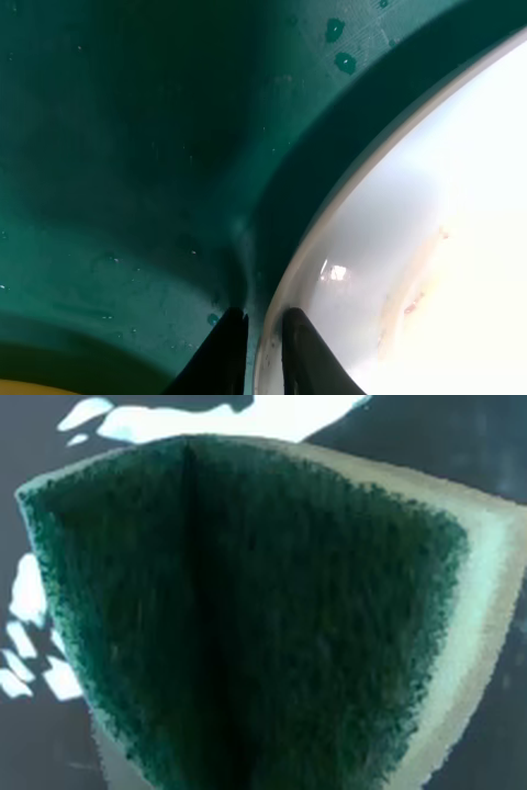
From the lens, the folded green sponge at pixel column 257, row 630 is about 8.6 cm away.
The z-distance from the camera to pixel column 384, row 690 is 8.0 cm.
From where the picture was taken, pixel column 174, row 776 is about 8.2 cm away.
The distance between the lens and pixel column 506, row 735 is 22.1 cm.
